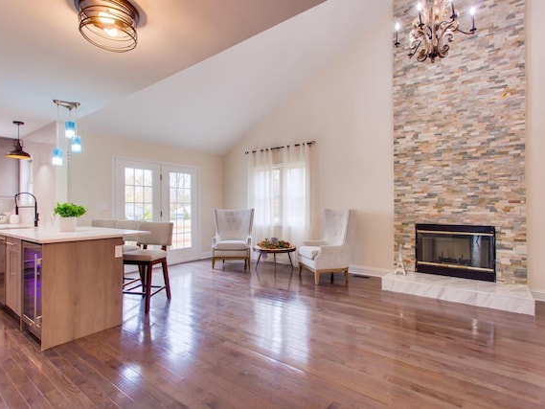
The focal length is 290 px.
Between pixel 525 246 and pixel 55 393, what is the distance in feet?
16.4

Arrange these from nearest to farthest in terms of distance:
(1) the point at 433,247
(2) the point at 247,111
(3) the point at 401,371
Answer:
(3) the point at 401,371, (1) the point at 433,247, (2) the point at 247,111

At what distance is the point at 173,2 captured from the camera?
65.9 inches

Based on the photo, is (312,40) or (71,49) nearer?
(71,49)

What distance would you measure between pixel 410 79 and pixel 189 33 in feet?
12.4

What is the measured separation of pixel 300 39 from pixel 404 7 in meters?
1.73

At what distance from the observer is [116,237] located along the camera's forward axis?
2.81m

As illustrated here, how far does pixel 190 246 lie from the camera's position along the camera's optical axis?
6.16m

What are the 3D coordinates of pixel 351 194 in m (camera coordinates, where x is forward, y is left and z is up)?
(5.07, -1.35, 0.17)

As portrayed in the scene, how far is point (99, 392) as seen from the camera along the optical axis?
1.80 m

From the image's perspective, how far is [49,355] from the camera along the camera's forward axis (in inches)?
88.1

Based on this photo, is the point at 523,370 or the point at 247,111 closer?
the point at 523,370

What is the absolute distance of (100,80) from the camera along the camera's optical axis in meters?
2.74

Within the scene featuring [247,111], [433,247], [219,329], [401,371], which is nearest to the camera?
[401,371]

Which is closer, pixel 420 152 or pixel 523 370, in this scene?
pixel 523 370

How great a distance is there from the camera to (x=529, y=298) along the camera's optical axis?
3.26 meters

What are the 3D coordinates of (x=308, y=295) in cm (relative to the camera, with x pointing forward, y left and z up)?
(383, -47, -119)

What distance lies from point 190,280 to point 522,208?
468 cm

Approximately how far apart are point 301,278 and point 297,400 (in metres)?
3.00

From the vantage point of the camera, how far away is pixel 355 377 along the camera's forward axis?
1993mm

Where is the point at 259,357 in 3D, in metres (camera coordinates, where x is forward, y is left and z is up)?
(2.24, 0.11, -1.18)

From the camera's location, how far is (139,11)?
1.76m

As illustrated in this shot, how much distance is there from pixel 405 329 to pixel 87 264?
301cm
